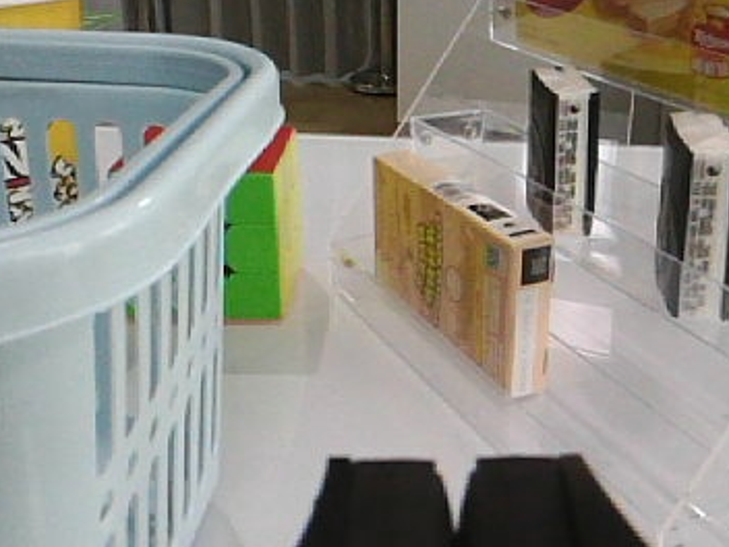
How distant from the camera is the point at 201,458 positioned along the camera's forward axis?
1.317 ft

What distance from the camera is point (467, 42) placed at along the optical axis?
0.604 metres

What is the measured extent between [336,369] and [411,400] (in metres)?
0.049

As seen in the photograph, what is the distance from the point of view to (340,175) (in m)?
0.814

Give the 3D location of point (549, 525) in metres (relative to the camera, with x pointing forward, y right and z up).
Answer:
(0.102, 0.019, -0.025)

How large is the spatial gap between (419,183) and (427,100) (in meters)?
0.096

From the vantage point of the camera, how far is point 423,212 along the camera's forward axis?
1.776 feet

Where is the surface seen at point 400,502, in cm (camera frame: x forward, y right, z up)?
(10.5, 0.4, -2.4)

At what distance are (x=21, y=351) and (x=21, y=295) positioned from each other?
23 millimetres

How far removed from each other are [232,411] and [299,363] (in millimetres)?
54

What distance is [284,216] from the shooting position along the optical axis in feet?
1.929

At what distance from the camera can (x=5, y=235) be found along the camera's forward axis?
0.710ft

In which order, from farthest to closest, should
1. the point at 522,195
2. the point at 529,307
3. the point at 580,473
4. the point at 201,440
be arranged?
the point at 522,195
the point at 529,307
the point at 201,440
the point at 580,473

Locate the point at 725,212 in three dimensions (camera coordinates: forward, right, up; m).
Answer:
(0.394, 0.143, 0.024)

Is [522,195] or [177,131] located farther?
[522,195]

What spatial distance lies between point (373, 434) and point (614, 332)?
0.167m

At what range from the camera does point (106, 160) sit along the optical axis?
432 millimetres

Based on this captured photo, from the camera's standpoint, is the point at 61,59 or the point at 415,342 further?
the point at 415,342

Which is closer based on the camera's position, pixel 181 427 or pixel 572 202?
pixel 181 427

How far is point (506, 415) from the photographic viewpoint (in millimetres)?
494

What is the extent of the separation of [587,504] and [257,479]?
0.364m

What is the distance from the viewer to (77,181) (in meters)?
0.417

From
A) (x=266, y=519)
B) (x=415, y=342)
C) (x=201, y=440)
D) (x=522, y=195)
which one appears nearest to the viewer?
(x=201, y=440)
